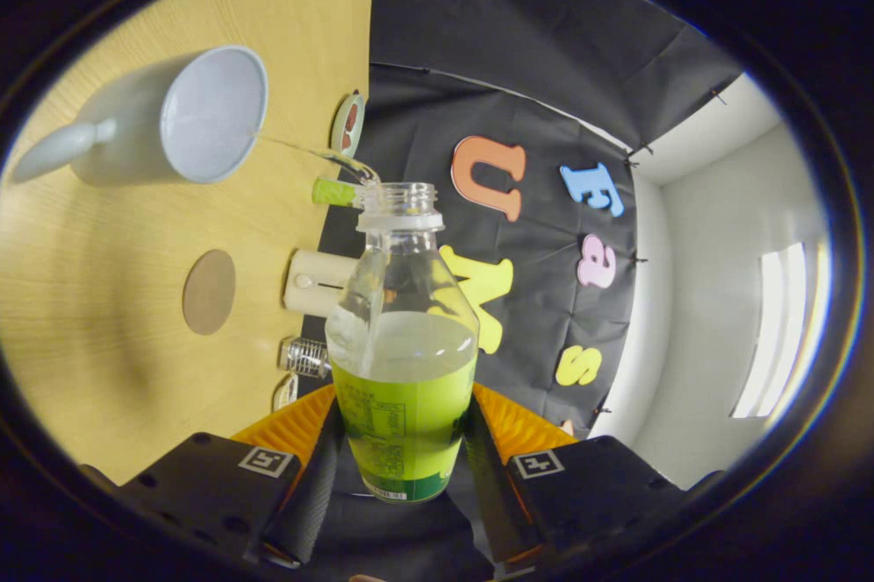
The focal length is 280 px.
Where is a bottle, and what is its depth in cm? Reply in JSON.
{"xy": [403, 324], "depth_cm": 9.6}
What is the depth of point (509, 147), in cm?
89.8
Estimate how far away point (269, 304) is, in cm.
53.7
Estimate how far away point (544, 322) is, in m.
0.94
